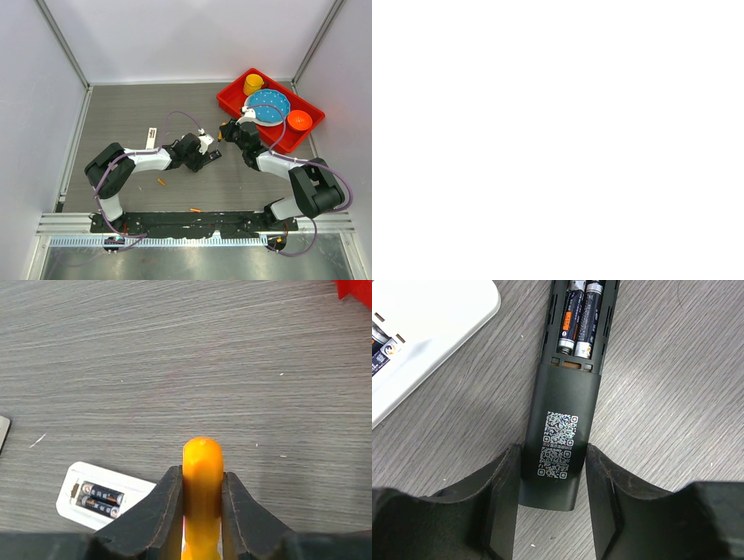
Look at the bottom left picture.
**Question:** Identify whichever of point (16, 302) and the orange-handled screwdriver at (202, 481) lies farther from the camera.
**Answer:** Point (16, 302) lies farther out.

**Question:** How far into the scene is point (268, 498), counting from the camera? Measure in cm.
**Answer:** 23.4 centimetres or so.

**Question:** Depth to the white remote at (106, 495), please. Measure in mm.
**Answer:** The camera is 276 millimetres from the white remote at (106, 495).

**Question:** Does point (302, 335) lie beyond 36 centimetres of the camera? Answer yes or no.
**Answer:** No

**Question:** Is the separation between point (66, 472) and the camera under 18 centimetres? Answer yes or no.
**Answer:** No

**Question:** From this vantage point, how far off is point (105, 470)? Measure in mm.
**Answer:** Looks like 290 millimetres.

